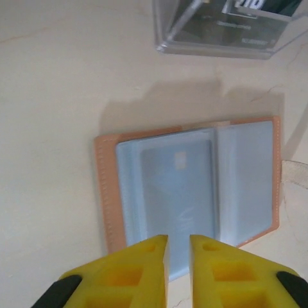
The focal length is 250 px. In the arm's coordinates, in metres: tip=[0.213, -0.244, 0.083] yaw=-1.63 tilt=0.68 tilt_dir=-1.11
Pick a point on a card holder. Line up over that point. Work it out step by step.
Card holder: at (107, 193)
Spot straight below the gripper: (116, 204)
Gap right in the image ~ -0.004 m
Gap up in the image ~ 0.007 m
Image right, in the arm's axes = (cos(yaw), sin(yaw)) = (cos(-1.63), sin(-1.63)) = (-0.059, -0.998)
Image up, in the arm's axes = (-sin(yaw), cos(yaw)) = (0.998, -0.059)
Move = gap right * image right + gap up * image up = -0.004 * (-0.059, -0.998) + 0.007 * (0.998, -0.059) = (0.007, 0.004) m
Goal = tip + move = (0.213, -0.244) + (0.007, 0.004) = (0.220, -0.240) m
Length of the move = sqrt(0.007**2 + 0.004**2) = 0.008 m
Already lined up (within 0.02 m)? 0.008 < 0.02, so yes
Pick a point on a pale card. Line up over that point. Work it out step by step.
Pale card: at (176, 193)
Spot straight below the gripper: (116, 204)
Gap right in the image ~ 0.037 m
Gap up in the image ~ 0.001 m
Image right, in the arm's axes = (cos(yaw), sin(yaw)) = (cos(-1.63), sin(-1.63)) = (-0.059, -0.998)
Image up, in the arm's axes = (-sin(yaw), cos(yaw)) = (0.998, -0.059)
Move = gap right * image right + gap up * image up = 0.037 * (-0.059, -0.998) + 0.001 * (0.998, -0.059) = (-0.001, -0.037) m
Goal = tip + move = (0.213, -0.244) + (-0.001, -0.037) = (0.212, -0.281) m
Length of the move = sqrt((-0.001)**2 + (-0.037)**2) = 0.037 m
Already lined up (within 0.02 m)? 0.037 >= 0.02, so no
